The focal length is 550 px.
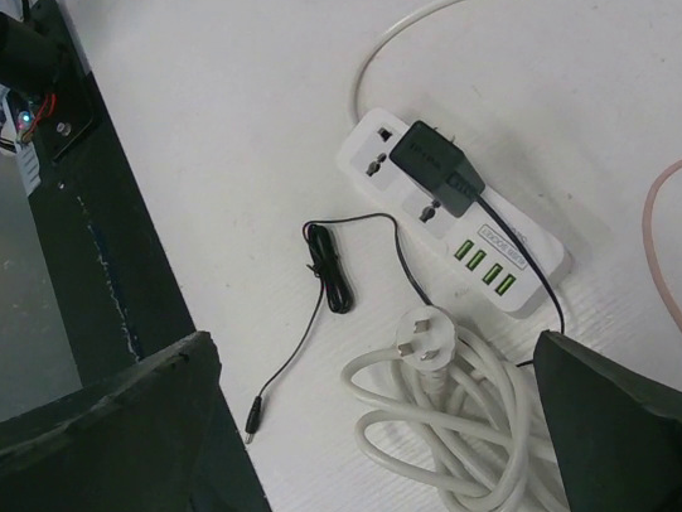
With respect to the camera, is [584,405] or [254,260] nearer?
[584,405]

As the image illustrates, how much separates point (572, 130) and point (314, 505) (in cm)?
28.3

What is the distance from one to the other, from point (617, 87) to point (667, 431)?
0.285 metres

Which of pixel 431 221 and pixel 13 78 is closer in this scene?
pixel 431 221

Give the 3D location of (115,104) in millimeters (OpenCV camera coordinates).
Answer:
(-209, -141, 529)

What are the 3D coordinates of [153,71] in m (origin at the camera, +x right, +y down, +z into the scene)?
(-0.169, -0.167, 0.513)

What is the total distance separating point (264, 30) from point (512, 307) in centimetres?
31.2

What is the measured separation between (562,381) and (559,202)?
211 mm

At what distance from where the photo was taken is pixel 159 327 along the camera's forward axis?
1.457 feet

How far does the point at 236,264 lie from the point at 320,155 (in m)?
0.103

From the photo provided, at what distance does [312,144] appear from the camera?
40.8 cm

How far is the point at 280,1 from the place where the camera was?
454 mm

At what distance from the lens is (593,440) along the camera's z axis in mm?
106

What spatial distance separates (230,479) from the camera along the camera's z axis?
382 mm

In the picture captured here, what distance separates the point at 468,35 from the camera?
0.364 meters

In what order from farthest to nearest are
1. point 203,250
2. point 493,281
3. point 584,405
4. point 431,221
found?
point 203,250
point 431,221
point 493,281
point 584,405

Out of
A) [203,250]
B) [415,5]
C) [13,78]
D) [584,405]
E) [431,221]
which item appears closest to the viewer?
[584,405]

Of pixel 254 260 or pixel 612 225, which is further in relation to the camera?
pixel 254 260

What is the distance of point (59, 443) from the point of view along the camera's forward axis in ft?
0.258

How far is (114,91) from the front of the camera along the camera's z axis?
1.754 ft

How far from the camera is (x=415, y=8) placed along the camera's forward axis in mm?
388

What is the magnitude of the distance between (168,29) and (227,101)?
11.7cm

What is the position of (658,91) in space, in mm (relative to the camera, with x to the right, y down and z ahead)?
(180, -93, 297)
